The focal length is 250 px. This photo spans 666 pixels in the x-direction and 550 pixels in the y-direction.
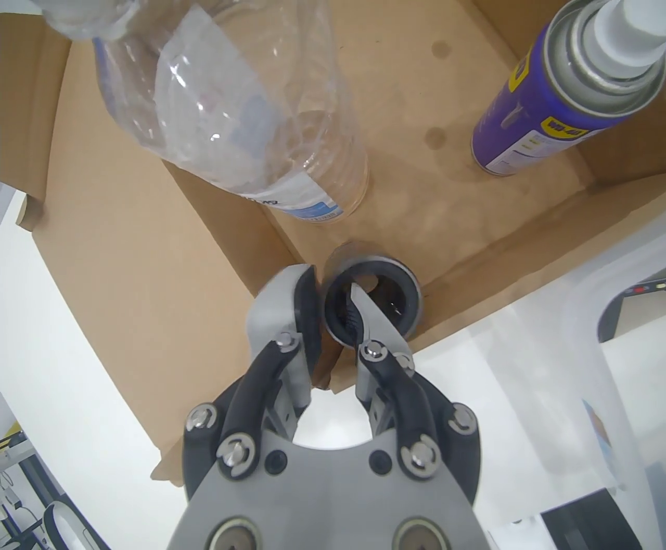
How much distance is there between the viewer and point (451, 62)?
15.4 cm

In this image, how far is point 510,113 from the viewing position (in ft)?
0.340

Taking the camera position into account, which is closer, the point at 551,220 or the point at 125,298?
the point at 551,220

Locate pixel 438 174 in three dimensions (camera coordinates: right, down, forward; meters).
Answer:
(0.076, -0.077, 0.168)

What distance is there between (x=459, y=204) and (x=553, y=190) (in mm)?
59

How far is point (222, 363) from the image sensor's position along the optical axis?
0.172 meters

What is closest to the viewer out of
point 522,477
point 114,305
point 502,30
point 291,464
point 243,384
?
point 291,464

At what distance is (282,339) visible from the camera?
96 mm

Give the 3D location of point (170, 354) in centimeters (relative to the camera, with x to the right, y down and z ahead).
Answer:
(-12.9, 5.6, 20.0)

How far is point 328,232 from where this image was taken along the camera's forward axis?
0.633 feet

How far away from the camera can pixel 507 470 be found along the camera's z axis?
19.2 cm

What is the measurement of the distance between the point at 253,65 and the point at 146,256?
6.98 inches

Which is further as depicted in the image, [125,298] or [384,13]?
[125,298]

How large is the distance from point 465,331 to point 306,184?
16.0 cm

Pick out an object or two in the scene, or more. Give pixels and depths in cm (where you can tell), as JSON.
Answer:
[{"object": "clear plastic bottle", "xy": [234, 115]}, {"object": "purple spray can", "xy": [562, 88], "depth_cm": 7.3}]

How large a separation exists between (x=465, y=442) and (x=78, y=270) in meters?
0.347

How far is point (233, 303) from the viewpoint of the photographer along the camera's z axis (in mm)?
153

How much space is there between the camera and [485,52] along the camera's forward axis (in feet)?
0.486
